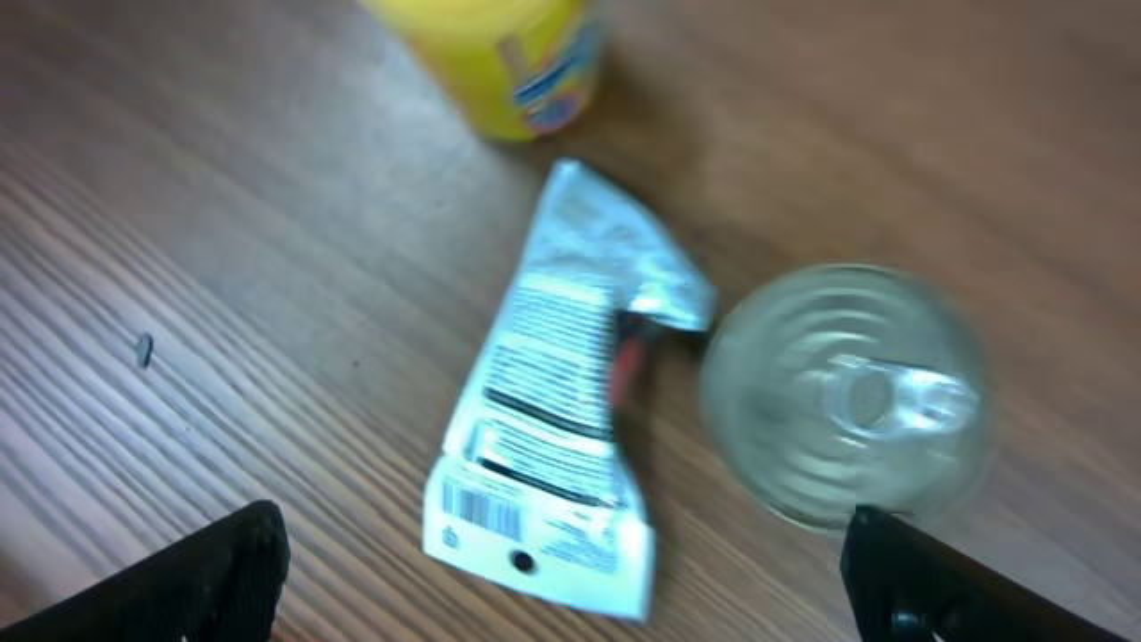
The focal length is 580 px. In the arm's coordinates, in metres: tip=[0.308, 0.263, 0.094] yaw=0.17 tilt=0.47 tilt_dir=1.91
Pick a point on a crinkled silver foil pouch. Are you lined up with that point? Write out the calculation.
Crinkled silver foil pouch: at (555, 428)
Where the gripper would land: (587, 447)
Error right in the picture ≈ -0.010 m
Error up in the picture ≈ 0.005 m
Picture right, in the arm's axes = (cos(yaw), sin(yaw)) = (cos(0.17), sin(0.17)) = (0.986, 0.169)
Picture up, in the arm's axes = (-sin(yaw), cos(yaw)) = (-0.169, 0.986)
Move = error right × picture right + error up × picture up = -0.010 × (0.986, 0.169) + 0.005 × (-0.169, 0.986) = (-0.011, 0.003) m
Target = tip + move = (0.308, 0.263) + (-0.011, 0.003) = (0.297, 0.266) m
Distance to move = √((-0.011)² + 0.003²) = 0.011 m
Lined up (within 0.02 m)? 0.011 < 0.02, so yes
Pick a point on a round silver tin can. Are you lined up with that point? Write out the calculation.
Round silver tin can: at (840, 396)
Where the gripper would land: (587, 447)
Error right in the picture ≈ 0.071 m
Error up in the picture ≈ 0.016 m
Picture right, in the arm's axes = (cos(yaw), sin(yaw)) = (cos(0.17), sin(0.17)) = (0.986, 0.169)
Picture up, in the arm's axes = (-sin(yaw), cos(yaw)) = (-0.169, 0.986)
Move = error right × picture right + error up × picture up = 0.071 × (0.986, 0.169) + 0.016 × (-0.169, 0.986) = (0.067, 0.028) m
Target = tip + move = (0.308, 0.263) + (0.067, 0.028) = (0.375, 0.291) m
Distance to move = √(0.067² + 0.028²) = 0.073 m
Lined up (within 0.02 m)? 0.073 ≥ 0.02, so no
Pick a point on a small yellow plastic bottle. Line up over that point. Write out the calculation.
Small yellow plastic bottle: at (508, 65)
Where the gripper would land: (587, 447)
Error right in the picture ≈ -0.020 m
Error up in the picture ≈ 0.102 m
Picture right, in the arm's axes = (cos(yaw), sin(yaw)) = (cos(0.17), sin(0.17)) = (0.986, 0.169)
Picture up, in the arm's axes = (-sin(yaw), cos(yaw)) = (-0.169, 0.986)
Move = error right × picture right + error up × picture up = -0.020 × (0.986, 0.169) + 0.102 × (-0.169, 0.986) = (-0.037, 0.097) m
Target = tip + move = (0.308, 0.263) + (-0.037, 0.097) = (0.271, 0.360) m
Distance to move = √((-0.037)² + 0.097²) = 0.104 m
Already lined up (within 0.02 m)? 0.104 ≥ 0.02, so no
